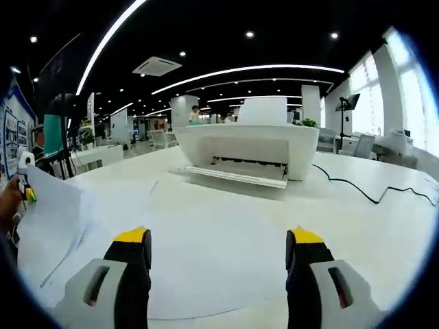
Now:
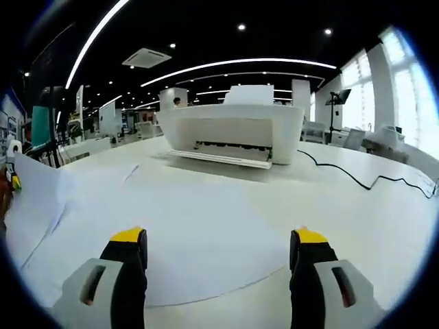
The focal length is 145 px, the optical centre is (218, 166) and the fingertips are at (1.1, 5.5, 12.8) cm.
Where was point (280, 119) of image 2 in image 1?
[296, 139]
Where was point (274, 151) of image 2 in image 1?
[290, 169]
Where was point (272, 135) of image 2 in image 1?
[288, 154]
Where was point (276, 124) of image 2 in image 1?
[292, 143]
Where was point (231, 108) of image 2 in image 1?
[248, 128]
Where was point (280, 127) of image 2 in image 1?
[296, 146]
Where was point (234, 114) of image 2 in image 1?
[251, 133]
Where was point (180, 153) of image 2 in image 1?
[199, 170]
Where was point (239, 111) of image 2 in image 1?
[256, 130]
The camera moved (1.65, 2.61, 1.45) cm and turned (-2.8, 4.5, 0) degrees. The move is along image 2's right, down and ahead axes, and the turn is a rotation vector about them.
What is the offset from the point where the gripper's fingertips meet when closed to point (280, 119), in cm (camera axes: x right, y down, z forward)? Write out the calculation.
Same point in image 1: (296, 139)
Lens distortion: too large to triangulate
Depth ≈ 27.0 cm
Right of the camera ≈ 13.0 cm
Down from the camera ≈ -9.8 cm
Offset = (right, down, depth) - fingertips = (13.0, -9.8, 27.0) - (1.1, 5.5, 12.8) = (11.9, -15.3, 14.2) cm
Is that point where the fingertips would close? no
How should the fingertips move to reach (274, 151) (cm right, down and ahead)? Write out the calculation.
Same point in image 1: (290, 169)
Lens distortion: too large to triangulate
Depth ≈ 34.2 cm
Right of the camera ≈ 14.1 cm
Down from the camera ≈ -3.8 cm
Offset = (right, down, depth) - fingertips = (14.1, -3.8, 34.2) - (1.1, 5.5, 12.8) = (13.0, -9.3, 21.4) cm
Is that point where the fingertips would close? no
